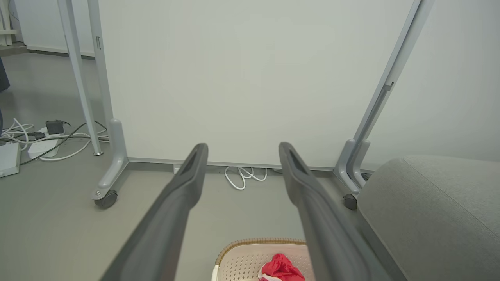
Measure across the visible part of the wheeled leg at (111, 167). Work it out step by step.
Real size ≈ 27.5 cm
Edge pixels: (102, 206), (122, 128)
Size in pixels = √((122 - 102)² + (206 - 128)²) = 81 px
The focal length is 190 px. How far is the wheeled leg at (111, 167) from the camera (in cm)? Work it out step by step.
Distance from the camera = focal length · real size / size in pixels = 190 · 27.5 / 81 = 64.5 cm
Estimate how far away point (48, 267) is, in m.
0.446
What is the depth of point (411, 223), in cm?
45.6
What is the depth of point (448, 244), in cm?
37.3
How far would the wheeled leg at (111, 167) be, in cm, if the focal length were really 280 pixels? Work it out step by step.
Distance from the camera = focal length · real size / size in pixels = 280 · 27.5 / 81 = 95.1 cm
